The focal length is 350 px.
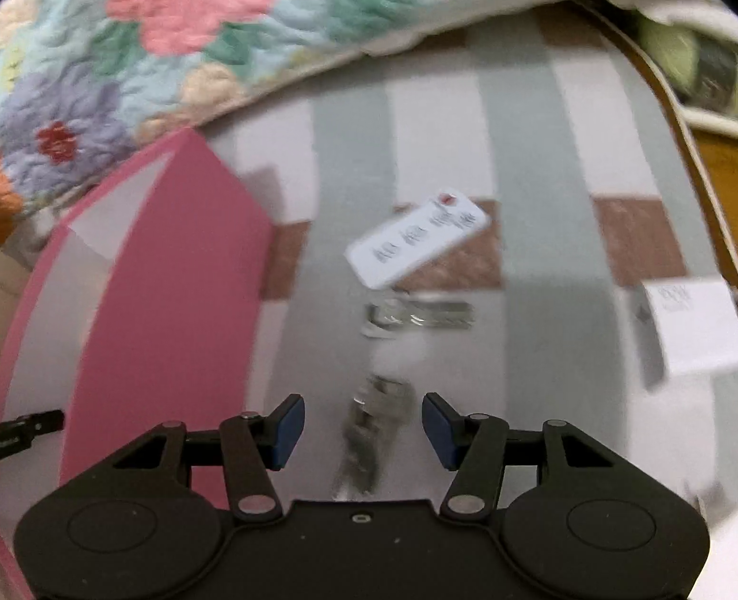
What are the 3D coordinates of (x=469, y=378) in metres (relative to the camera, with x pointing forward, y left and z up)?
(0.165, -0.049, -0.037)

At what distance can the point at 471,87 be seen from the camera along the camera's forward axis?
8.82 inches

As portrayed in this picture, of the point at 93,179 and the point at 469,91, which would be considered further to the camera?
the point at 93,179

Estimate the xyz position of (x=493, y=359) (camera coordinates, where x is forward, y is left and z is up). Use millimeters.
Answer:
(165, -61, -28)

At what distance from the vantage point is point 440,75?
0.230m

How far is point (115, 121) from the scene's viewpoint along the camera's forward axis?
0.209 meters

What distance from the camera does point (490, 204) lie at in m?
0.209

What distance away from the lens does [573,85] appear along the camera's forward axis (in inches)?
7.73

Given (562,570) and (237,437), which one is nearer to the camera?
(562,570)

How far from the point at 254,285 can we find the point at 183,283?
65 mm

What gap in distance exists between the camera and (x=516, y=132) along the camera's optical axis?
0.214 meters

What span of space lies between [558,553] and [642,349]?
148mm

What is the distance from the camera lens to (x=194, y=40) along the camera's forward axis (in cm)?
19.0

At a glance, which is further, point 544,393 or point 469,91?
point 469,91

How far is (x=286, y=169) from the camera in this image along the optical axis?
267 millimetres

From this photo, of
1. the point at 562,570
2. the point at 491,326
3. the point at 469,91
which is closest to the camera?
the point at 562,570

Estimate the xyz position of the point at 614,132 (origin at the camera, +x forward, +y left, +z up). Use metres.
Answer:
(0.187, -0.173, 0.121)

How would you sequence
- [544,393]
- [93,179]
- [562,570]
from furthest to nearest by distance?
[93,179] → [544,393] → [562,570]

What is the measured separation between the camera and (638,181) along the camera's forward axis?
0.177 m

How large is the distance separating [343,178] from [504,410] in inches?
7.62

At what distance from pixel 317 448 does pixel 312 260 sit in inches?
4.82

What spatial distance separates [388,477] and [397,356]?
62 mm

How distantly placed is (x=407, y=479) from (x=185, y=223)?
6.81 inches
